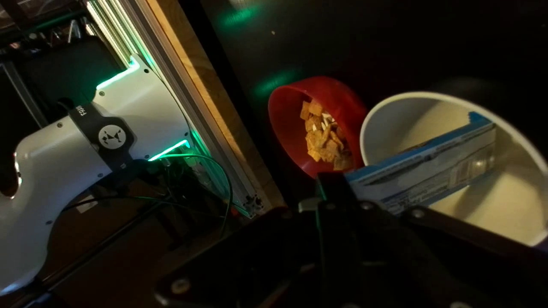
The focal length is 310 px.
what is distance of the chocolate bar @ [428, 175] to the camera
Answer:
182 millimeters
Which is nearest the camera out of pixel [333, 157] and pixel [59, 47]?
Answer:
pixel [333, 157]
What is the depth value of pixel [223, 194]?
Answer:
663 millimeters
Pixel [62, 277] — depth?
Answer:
709 millimeters
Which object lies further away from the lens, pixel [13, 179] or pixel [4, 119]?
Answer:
pixel [4, 119]
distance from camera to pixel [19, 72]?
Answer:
619 millimeters
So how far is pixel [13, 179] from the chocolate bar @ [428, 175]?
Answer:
604 millimeters
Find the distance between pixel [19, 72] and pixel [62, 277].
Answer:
449 millimeters
